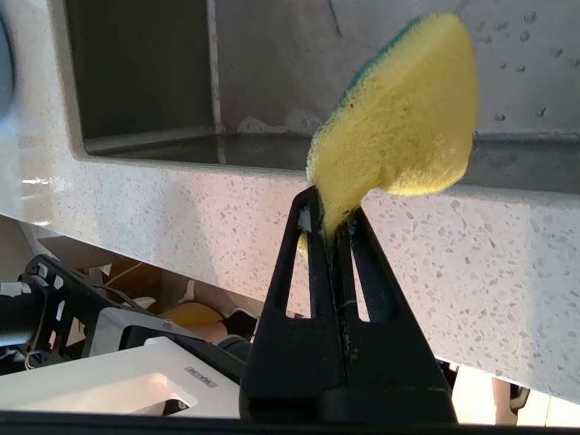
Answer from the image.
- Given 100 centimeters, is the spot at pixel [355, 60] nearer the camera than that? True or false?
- True.
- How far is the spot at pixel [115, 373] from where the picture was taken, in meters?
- 0.348 meters.
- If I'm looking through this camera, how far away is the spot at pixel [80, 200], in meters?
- 0.442 meters.
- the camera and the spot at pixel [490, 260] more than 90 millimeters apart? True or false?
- True.
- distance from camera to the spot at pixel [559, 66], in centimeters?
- 33.2 centimeters.
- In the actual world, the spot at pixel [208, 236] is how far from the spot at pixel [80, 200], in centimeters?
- 21.1 centimeters.
